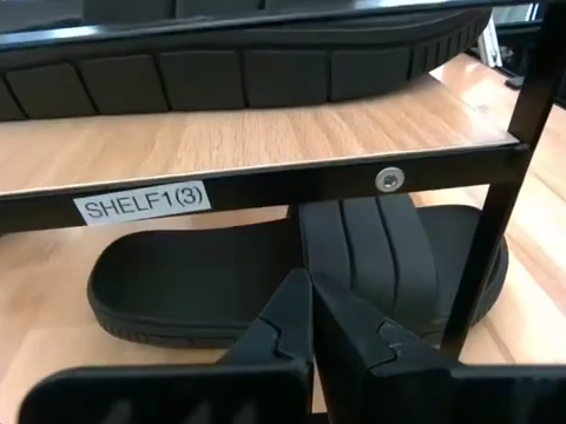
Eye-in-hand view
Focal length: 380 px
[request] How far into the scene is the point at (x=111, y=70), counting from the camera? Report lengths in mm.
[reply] 110 millimetres.
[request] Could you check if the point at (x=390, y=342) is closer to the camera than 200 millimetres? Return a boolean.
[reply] True
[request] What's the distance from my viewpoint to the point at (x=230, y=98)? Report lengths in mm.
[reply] 117 millimetres.
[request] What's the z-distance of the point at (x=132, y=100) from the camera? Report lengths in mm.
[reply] 118 millimetres.
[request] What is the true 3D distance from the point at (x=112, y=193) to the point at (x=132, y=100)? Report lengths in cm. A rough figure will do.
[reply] 4 centimetres.
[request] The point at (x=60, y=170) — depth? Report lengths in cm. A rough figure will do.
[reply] 10 centimetres.
